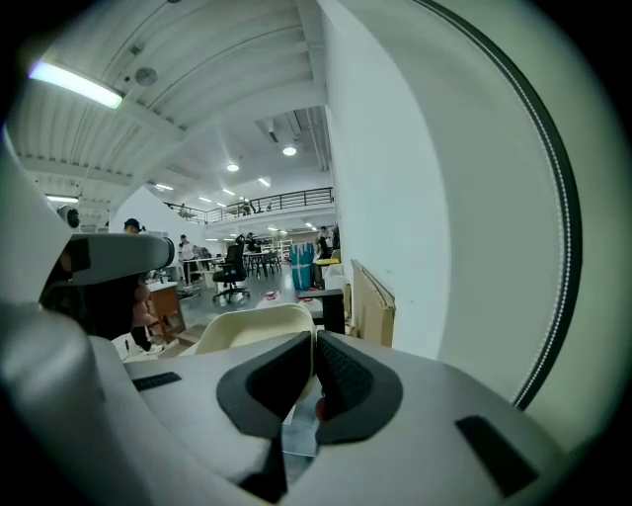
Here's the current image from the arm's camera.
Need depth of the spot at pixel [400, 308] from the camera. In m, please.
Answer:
0.159 m.
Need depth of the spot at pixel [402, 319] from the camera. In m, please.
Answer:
0.152 m.
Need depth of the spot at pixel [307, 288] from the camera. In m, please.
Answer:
2.767 m.
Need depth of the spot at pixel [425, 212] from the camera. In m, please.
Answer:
0.097 m.
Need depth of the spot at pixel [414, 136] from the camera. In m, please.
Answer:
0.085 m.
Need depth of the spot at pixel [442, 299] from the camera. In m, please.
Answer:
0.080 m.
